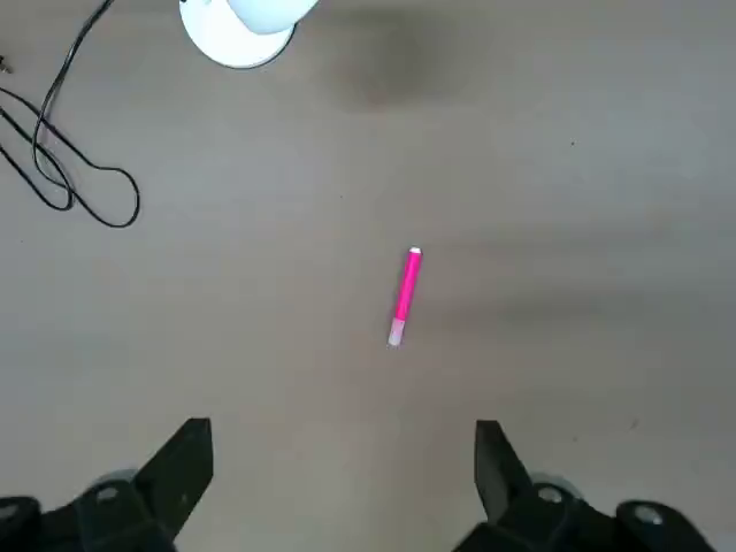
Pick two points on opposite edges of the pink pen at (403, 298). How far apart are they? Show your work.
Actual span ≈ 13.6 cm
Endpoints: (392, 346), (417, 247)
Apparent span = sqrt((417 - 392)^2 + (346 - 247)^2) = 102 px
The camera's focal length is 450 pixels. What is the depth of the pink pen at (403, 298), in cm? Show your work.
Distance = focal length * actual span / apparent span = 450 * 13.6 / 102 = 60.0 cm
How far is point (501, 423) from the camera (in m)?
0.620
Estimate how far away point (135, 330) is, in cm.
60.4
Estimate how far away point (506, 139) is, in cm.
55.9
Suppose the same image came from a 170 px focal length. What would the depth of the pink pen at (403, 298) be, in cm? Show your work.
Distance = focal length * actual span / apparent span = 170 * 13.6 / 102 = 22.7 cm
